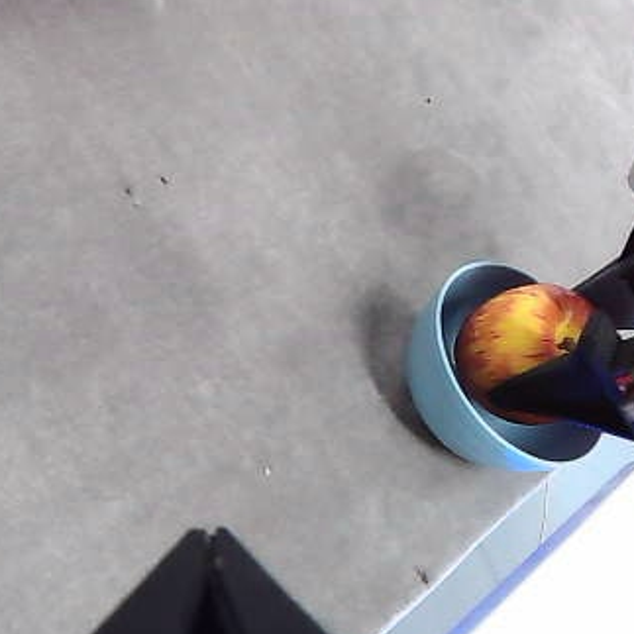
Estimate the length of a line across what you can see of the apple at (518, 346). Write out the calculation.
True span ≈ 5.2 cm
Endpoints: (461, 327), (550, 358)
Span in the image = √((550 - 461)² + (358 - 327)²) = 94 px
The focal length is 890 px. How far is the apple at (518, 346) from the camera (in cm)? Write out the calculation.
Distance = focal length × true span / span in the image = 890 × 5.2 / 94 = 49.2 cm
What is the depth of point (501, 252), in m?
0.60
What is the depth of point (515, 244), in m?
0.61
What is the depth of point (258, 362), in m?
0.46
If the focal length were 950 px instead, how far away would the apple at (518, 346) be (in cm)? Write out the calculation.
Distance = focal length × true span / span in the image = 950 × 5.2 / 94 = 52.6 cm
